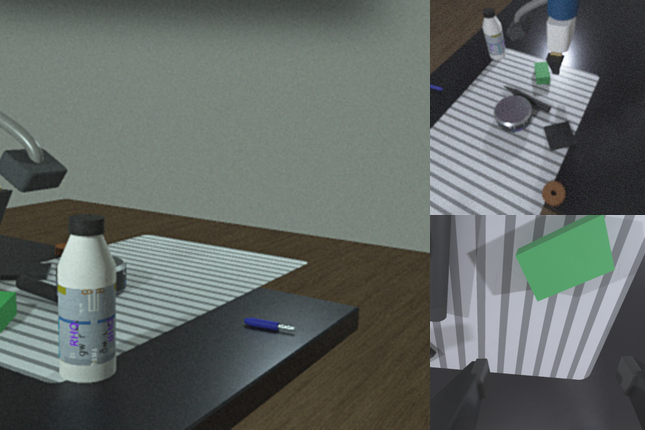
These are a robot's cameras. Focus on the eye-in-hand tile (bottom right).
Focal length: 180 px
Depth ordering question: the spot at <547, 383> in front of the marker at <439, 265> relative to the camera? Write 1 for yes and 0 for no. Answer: 0
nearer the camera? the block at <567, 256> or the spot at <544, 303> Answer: block at <567, 256>
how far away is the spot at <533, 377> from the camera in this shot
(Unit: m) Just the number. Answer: 0.218
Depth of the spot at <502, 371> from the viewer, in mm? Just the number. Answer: 211
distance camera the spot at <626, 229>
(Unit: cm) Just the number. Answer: 13.5
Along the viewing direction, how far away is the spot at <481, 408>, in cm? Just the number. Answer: 25.0
